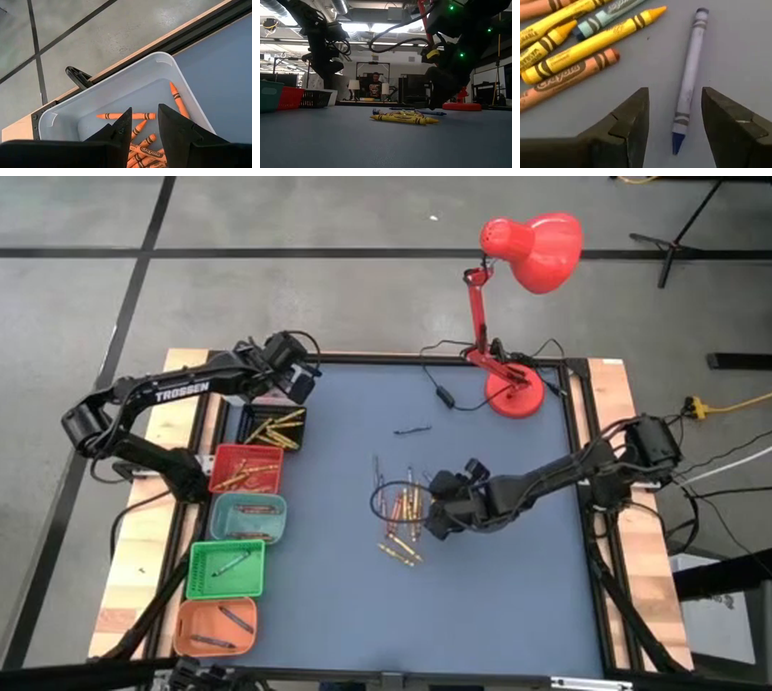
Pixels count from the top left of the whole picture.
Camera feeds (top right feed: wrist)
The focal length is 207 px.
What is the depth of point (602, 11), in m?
0.127
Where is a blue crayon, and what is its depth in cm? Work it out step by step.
Pixel: (687, 78)
Edges: (674, 154), (702, 7)
Apparent span = √((702 − 674)² + (154 − 7)²) = 150 px
True span ≈ 9.2 cm
Distance = focal length × true span ÷ apparent span = 207 × 9.2 ÷ 150 = 12.7 cm
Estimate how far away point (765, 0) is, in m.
0.151
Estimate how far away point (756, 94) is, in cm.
13.2
